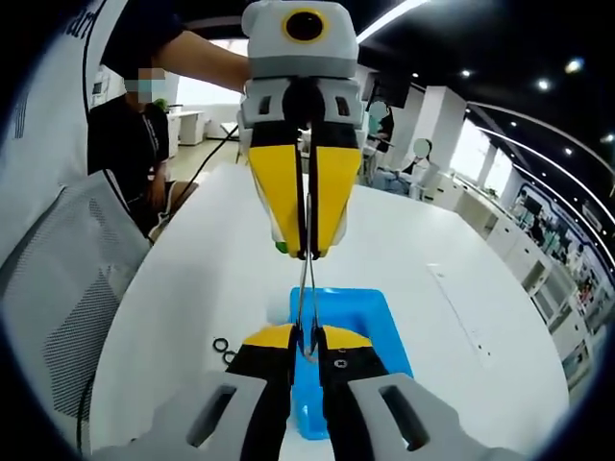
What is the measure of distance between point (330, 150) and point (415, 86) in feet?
16.68

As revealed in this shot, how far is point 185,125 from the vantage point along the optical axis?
2.99 metres

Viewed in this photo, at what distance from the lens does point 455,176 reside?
2909 mm

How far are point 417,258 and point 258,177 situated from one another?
1.493 feet

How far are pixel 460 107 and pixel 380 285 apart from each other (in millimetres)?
4639

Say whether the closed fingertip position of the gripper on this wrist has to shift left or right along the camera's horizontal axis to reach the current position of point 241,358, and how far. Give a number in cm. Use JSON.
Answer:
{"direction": "left", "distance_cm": 3.2}

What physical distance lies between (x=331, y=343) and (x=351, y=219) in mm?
447

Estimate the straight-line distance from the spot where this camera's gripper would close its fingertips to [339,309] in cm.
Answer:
14.0

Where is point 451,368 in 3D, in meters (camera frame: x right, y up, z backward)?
(0.220, -0.206, -0.206)

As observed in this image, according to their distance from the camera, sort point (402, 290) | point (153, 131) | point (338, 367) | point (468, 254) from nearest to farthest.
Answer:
point (338, 367), point (402, 290), point (468, 254), point (153, 131)

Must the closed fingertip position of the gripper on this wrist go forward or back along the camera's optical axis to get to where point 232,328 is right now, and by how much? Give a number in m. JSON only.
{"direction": "forward", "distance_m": 0.088}

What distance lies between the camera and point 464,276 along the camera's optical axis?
42.3 centimetres

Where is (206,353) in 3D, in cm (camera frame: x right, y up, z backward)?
(-11.4, -13.2, -17.7)

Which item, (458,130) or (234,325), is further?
(458,130)

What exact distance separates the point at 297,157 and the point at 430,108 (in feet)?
15.05

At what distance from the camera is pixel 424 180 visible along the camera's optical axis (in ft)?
6.86

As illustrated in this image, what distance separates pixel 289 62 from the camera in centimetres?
10.3

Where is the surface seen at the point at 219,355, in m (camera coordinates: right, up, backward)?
(-0.099, -0.133, -0.181)

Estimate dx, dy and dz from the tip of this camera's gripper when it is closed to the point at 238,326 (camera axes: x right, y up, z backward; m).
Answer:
(-0.090, -0.049, -0.095)

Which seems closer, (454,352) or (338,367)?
(338,367)

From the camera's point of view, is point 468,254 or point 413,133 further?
point 413,133

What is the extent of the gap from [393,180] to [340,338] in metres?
2.30

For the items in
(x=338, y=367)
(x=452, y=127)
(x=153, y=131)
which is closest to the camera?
(x=338, y=367)

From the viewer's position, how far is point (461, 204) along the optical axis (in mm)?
2397

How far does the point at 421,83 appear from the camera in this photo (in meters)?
2.97

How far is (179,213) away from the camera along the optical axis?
1.200 feet

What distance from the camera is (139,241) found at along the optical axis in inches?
9.92
